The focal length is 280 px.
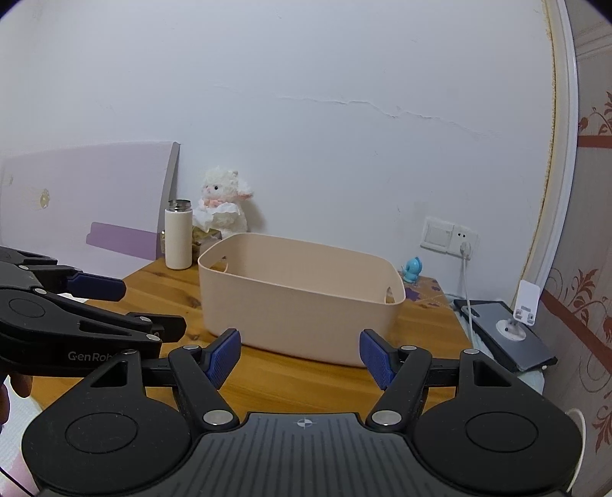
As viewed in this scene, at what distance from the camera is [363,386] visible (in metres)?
0.368

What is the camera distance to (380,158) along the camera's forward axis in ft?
2.394

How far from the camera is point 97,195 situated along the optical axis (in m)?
0.819

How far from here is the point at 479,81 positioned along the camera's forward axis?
1.914ft

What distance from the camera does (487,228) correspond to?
0.736m

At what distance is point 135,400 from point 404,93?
84.4 cm

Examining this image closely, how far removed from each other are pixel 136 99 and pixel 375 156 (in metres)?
0.849

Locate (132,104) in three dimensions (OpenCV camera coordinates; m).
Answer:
(-0.630, -0.588, 0.764)

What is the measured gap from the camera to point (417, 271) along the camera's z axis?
2.415 ft

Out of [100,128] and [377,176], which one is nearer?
[377,176]

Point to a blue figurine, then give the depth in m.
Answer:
[413,269], 0.739 m

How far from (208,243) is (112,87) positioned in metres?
0.811

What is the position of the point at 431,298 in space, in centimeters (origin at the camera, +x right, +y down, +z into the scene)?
(31.9, 7.8, 68.2)

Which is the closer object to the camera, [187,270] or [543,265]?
[187,270]

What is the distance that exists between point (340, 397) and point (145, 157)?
35.17 inches

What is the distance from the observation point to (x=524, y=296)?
57.3 cm

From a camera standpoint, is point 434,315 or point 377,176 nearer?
point 434,315

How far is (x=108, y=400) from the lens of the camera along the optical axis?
54mm
